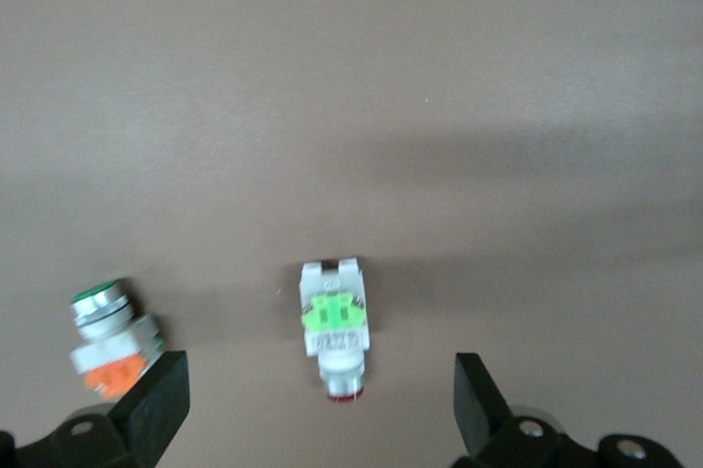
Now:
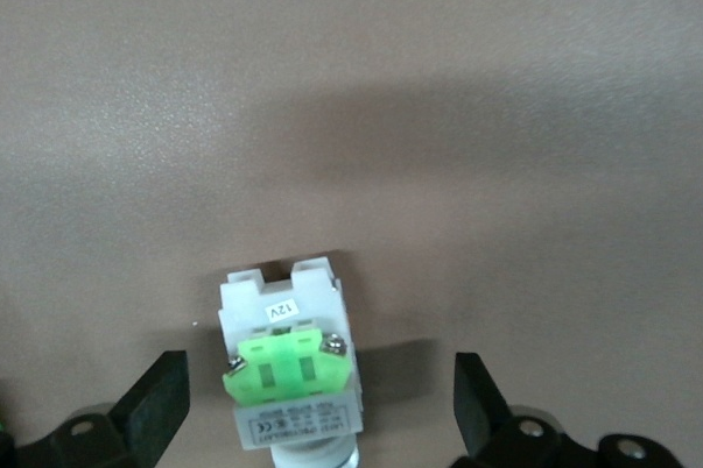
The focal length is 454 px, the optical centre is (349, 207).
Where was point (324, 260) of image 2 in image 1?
[355, 260]
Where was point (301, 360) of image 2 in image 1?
[341, 309]
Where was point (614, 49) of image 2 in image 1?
[512, 159]
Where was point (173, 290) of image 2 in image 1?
[268, 271]
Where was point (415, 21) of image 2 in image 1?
[409, 139]
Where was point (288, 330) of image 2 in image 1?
[336, 293]
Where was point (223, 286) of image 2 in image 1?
[303, 270]
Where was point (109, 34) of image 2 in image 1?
[250, 135]
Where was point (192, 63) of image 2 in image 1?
[292, 152]
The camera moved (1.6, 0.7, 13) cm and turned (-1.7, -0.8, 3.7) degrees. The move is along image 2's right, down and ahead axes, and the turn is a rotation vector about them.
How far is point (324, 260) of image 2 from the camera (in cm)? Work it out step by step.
In image 1: (355, 260)
Lens distortion: small
Corrected for the turn = (355, 260) rotated by (1.7, 0.8, -3.7) degrees = (364, 246)
Disparity in x = 364 - 324 = 40 px
Pixels from centre = 364 - 349 = 15 px
Depth = (focal length * move right - pixels from centre * move ahead) / disparity = (454 * 1.6 - 15 * 13) / 40 = (726.4 - 195) / 40 = 531.4 / 40 = 13.3 cm
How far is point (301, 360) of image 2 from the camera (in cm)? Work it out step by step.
In image 1: (341, 309)
Lens distortion: small
Corrected for the turn = (341, 309) rotated by (1.7, 0.8, -3.7) degrees = (353, 295)
Disparity in y = 295 - 360 = -65 px
Pixels from centre = 295 - 207 = 88 px
Depth = (focal length * move down - pixels from centre * move ahead) / disparity = (454 * 0.7 - 88 * 13) / (-65) = (317.8 - 1144) / (-65) = -826.2 / (-65) = 12.7 cm
